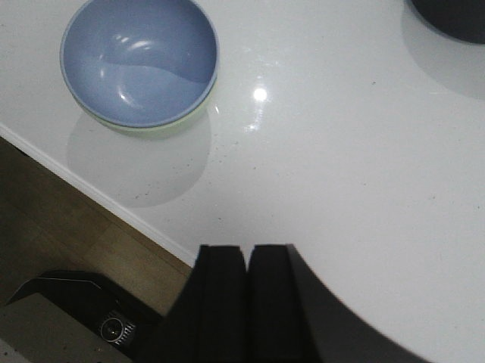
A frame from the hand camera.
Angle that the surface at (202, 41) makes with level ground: 70 deg
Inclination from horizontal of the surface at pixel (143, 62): 20 deg
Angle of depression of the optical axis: 70 deg
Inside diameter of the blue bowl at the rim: 12.7 centimeters
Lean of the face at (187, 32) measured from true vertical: 21 deg
